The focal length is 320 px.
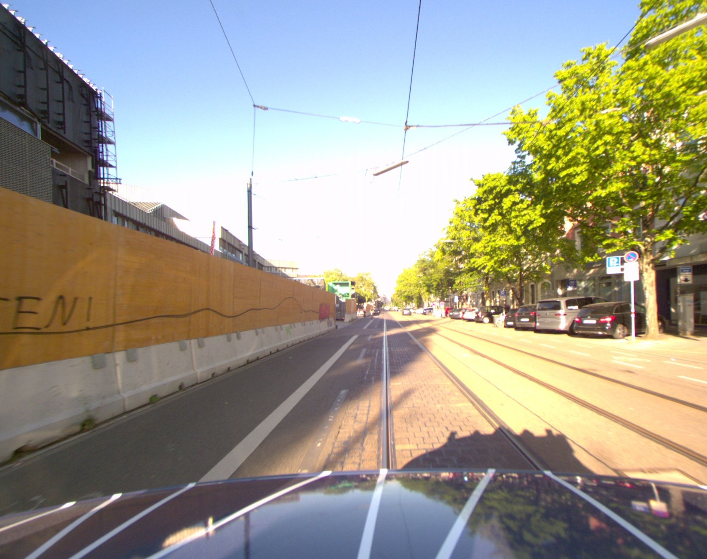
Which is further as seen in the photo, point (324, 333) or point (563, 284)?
point (563, 284)

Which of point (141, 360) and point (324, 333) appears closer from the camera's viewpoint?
point (141, 360)

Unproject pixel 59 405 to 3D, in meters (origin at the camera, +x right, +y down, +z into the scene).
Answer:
(-3.81, 1.68, 4.45)

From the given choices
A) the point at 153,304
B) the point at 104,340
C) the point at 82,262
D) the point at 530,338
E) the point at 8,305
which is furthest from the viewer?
the point at 530,338

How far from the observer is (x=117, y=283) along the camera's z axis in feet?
18.2

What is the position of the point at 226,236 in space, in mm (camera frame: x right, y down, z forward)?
(-21816, -7179, 59610)

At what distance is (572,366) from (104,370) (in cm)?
1012

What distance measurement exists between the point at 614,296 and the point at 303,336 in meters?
19.9

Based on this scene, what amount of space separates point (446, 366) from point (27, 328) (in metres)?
8.08

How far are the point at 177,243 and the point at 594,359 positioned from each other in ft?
151

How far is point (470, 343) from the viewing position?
1393 centimetres

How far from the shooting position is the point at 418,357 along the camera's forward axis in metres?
10.4

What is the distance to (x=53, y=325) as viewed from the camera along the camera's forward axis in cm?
452

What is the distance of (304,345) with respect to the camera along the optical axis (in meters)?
15.8

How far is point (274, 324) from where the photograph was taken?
12825mm

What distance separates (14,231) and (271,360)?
8017 millimetres

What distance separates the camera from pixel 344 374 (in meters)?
8.15

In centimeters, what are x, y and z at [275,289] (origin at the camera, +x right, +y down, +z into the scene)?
(-298, 46, 1290)

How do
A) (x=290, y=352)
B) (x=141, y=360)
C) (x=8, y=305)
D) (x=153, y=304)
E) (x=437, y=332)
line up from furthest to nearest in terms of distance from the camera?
(x=437, y=332)
(x=290, y=352)
(x=153, y=304)
(x=141, y=360)
(x=8, y=305)

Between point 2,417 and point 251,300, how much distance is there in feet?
22.6

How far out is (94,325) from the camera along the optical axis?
510 cm

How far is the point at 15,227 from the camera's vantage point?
414cm

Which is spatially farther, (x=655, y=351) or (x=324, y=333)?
(x=324, y=333)
